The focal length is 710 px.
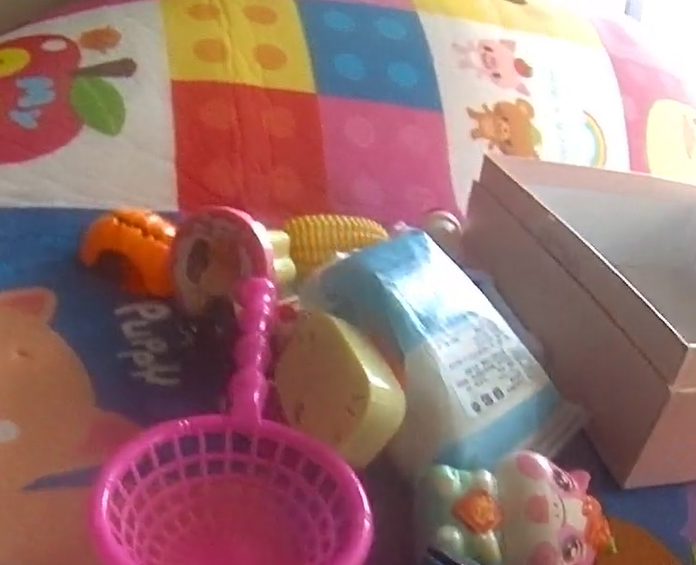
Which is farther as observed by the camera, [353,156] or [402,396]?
[353,156]

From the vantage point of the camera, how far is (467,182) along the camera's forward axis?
1.678ft

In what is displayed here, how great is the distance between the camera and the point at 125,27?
44.8 centimetres

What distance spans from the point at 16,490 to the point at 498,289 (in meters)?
0.255

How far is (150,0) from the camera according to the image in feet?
1.562

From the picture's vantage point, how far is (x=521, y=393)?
0.851ft

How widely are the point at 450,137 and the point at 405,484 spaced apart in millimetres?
320

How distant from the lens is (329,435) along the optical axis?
0.234 metres

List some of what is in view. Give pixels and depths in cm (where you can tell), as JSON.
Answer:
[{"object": "pink net basket", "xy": [237, 531]}, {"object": "orange toy", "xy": [123, 236], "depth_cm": 33.2}, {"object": "corn toy", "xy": [328, 236]}, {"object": "pink pig toy", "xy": [532, 521], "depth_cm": 20.1}, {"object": "yellow case", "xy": [337, 393], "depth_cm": 23.8}, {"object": "blue-and-white packet", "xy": [451, 350], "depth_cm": 25.5}]

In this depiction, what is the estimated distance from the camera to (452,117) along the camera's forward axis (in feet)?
1.702

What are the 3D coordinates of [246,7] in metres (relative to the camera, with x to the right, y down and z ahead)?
(-0.065, -0.202, 0.490)

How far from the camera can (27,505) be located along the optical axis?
21.2 centimetres

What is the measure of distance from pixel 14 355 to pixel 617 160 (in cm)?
51.6

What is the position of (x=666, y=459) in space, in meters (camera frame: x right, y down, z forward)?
(0.134, 0.066, 0.267)

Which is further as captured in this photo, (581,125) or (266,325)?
(581,125)

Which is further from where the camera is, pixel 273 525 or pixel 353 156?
pixel 353 156

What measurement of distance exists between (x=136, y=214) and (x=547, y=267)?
20.0cm

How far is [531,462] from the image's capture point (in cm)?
21.7
